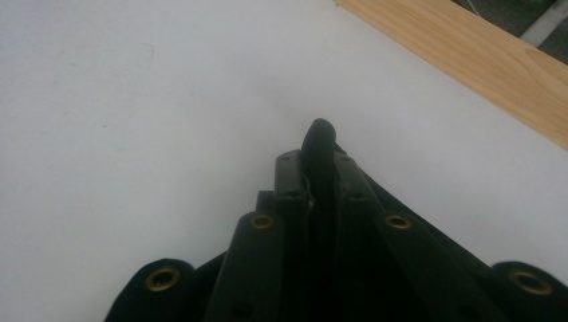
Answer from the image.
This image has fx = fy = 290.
In the real scene, the spot at pixel column 348, row 152 and the spot at pixel column 326, row 83 are separated by 0.05 m, point to point.
The spot at pixel column 449, row 31 has a depth from the camera of 0.22 m.
The distance separating the spot at pixel column 311, row 86 and the spot at pixel column 449, row 31 is roughly 0.14 m.
The camera sees the spot at pixel column 62, row 134 at a depth of 0.15 m.
The spot at pixel column 348, row 152 lies at roughly 0.16 m from the camera.
The straight-line distance between the spot at pixel column 62, row 134 and the spot at pixel column 43, row 116 is 0.02 m.
The distance between the lens and the spot at pixel column 311, row 86 is 0.17 m.
The spot at pixel column 326, row 83 is at a depth of 0.17 m.
